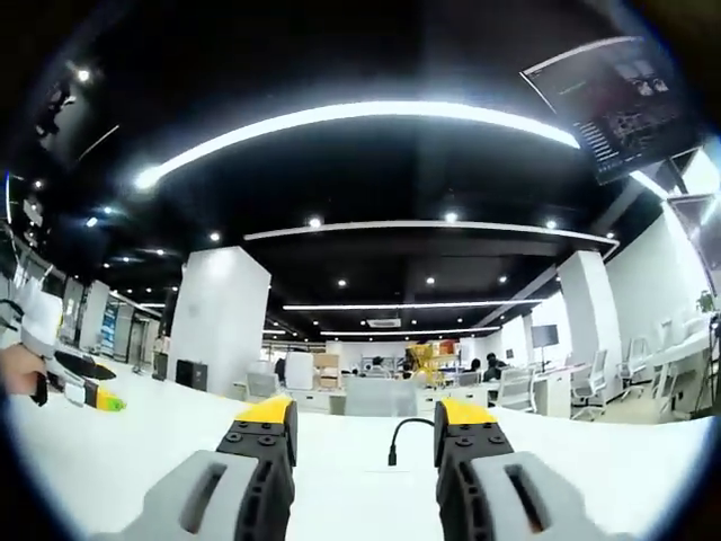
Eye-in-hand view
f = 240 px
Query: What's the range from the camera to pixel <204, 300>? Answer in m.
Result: roughly 2.63 m
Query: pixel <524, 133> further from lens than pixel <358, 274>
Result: no
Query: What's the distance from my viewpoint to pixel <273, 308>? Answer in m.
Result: roughly 5.22 m
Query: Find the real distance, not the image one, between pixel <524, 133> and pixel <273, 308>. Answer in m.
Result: roughly 5.56 m
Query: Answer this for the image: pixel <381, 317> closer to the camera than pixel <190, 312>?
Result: no
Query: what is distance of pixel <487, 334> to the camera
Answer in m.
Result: roughly 5.65 m
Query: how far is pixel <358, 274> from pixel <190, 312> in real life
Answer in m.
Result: roughly 3.03 m
